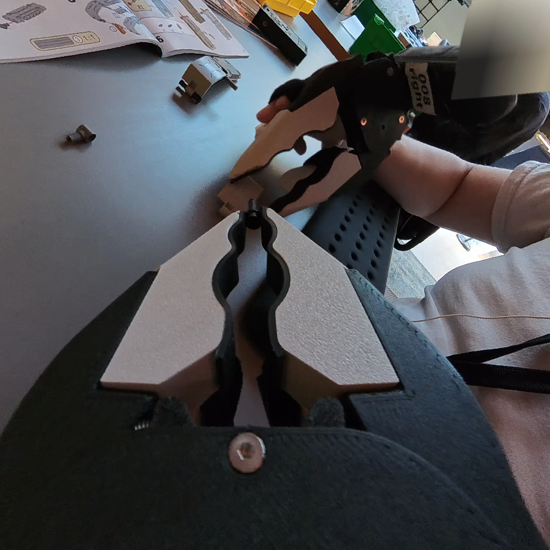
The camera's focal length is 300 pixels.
Prompt: dist the spot at <325, 179> to the spot at <299, 389>?
Options: 0.202 m | 0.095 m
Response: 0.202 m

Prompt: what depth is the spot at <381, 11> at
Options: 0.929 m | 1.420 m | 2.171 m | 0.607 m
Response: 1.420 m

Prompt: What is the distance between the camera and the spot at <513, 145>?
Options: 1.537 m | 0.983 m
Response: 0.983 m

Prompt: Please tell me the depth of the spot at <332, 0> as seen from the camera.
Options: 2.215 m | 1.117 m | 0.563 m
Response: 1.117 m

Prompt: Compared with the spot at <2, 536>, is the spot at <302, 7> closer to the camera?
Options: Yes | No
Response: No

Prompt: How far would I have to move to get from the spot at <513, 145> to the spot at <381, 11> in a straight line?
Options: 1.032 m | 2.076 m
Response: 1.032 m

